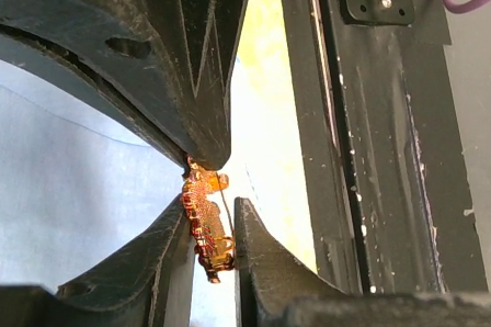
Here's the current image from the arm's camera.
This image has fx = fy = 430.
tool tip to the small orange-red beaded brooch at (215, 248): 0.9in.
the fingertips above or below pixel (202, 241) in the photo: Above.
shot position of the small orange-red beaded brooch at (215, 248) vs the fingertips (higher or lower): Lower.
